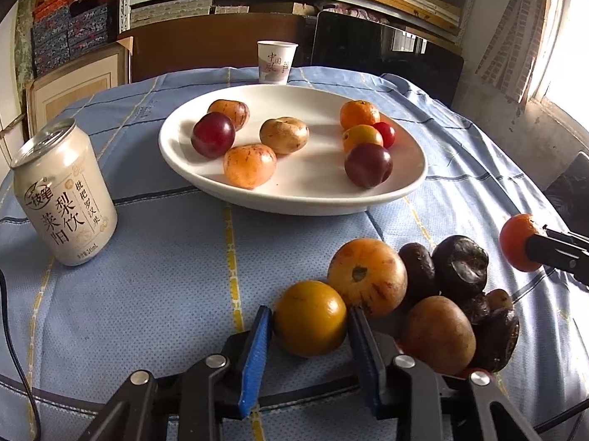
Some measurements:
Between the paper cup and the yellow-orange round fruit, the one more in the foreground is the yellow-orange round fruit.
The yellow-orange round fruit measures 33 millimeters across.
